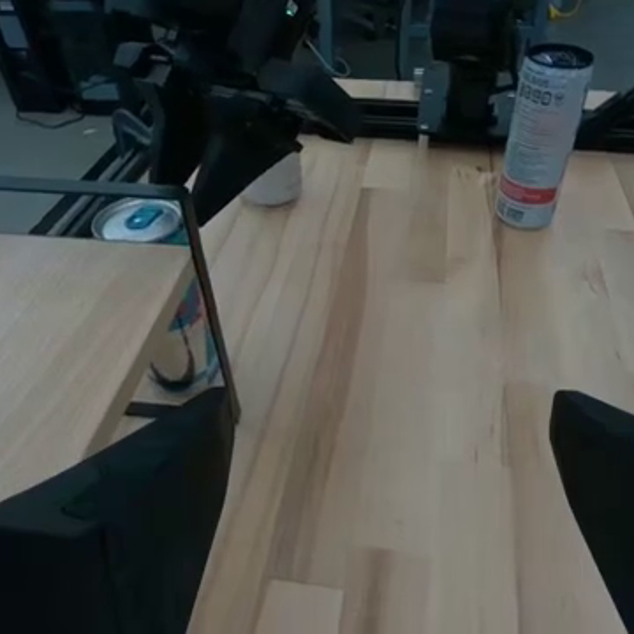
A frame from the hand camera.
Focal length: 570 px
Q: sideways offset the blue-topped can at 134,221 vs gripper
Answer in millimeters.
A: Left: 132 mm.
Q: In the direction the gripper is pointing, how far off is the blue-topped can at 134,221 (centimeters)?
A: Around 21.5 cm.
